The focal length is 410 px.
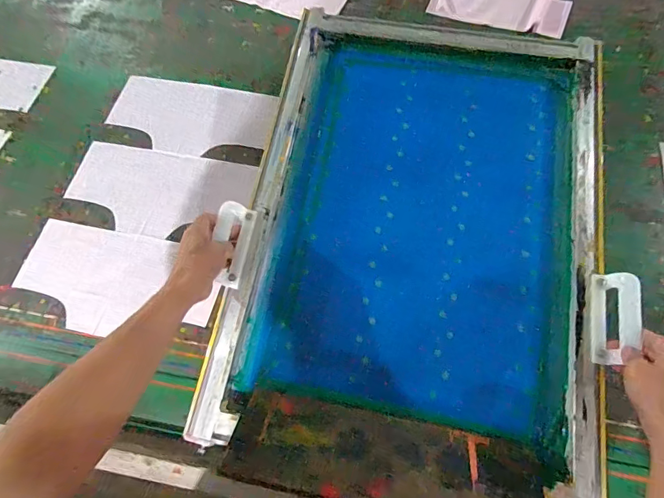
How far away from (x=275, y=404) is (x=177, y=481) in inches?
6.79

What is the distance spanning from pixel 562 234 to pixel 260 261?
1.506 feet

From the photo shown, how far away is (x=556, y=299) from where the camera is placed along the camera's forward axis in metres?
0.569

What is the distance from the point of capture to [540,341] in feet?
1.828

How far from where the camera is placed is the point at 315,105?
2.311 ft

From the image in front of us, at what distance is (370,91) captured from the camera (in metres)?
0.716

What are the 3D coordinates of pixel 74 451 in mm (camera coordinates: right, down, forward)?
(-233, 184, 382)

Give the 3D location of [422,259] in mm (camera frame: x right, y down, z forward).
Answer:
(141, 17, 618)

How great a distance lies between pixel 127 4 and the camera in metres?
0.953

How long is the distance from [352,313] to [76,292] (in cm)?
43.9

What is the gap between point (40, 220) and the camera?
28.94 inches

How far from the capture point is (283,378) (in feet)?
1.853

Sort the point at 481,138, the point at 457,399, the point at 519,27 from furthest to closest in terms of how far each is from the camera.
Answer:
the point at 519,27, the point at 481,138, the point at 457,399

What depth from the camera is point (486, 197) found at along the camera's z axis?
25.30 inches

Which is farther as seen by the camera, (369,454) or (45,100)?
(45,100)

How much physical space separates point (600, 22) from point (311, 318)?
0.878m

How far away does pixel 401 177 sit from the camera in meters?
0.659

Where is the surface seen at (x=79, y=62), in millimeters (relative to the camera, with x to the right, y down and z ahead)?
(-535, -398, 889)

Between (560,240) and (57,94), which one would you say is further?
(57,94)

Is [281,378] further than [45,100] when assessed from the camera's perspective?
No

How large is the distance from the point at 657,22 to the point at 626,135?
0.338 m

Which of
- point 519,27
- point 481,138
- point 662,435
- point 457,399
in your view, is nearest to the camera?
point 662,435

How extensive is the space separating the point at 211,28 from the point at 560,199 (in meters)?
0.792
